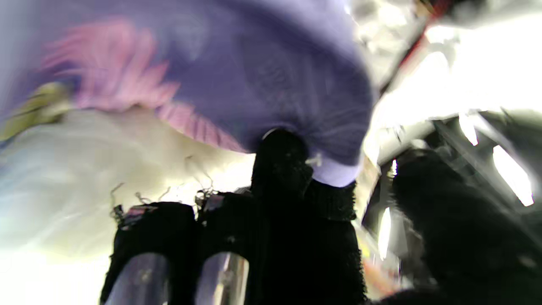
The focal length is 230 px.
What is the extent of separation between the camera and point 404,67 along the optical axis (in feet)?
0.775

